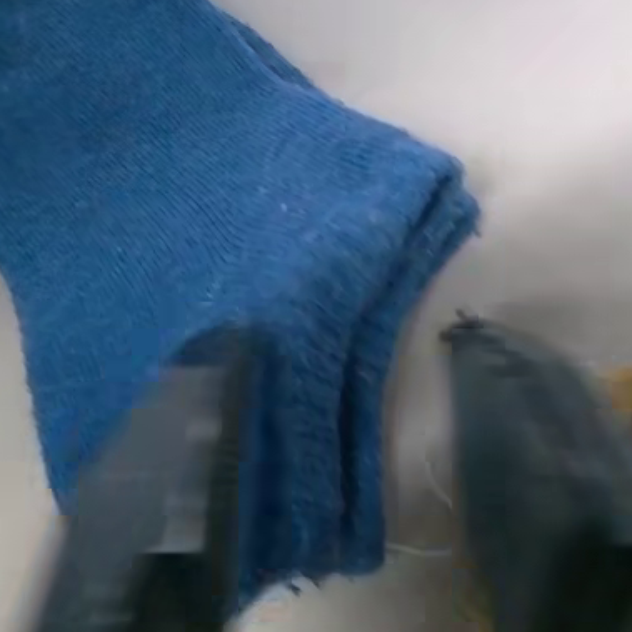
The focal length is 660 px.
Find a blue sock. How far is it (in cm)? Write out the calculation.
Pixel: (160, 187)
Endpoints: (35, 415), (295, 70)
Apparent size = √((295 - 35)² + (415 - 70)²) = 432 px
Real size ≈ 8.8 cm
Depth = focal length × real size / apparent size = 660 × 8.8 / 432 = 13.4 cm
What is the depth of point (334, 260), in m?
0.100
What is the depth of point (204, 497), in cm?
6.1
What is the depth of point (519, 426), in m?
0.070
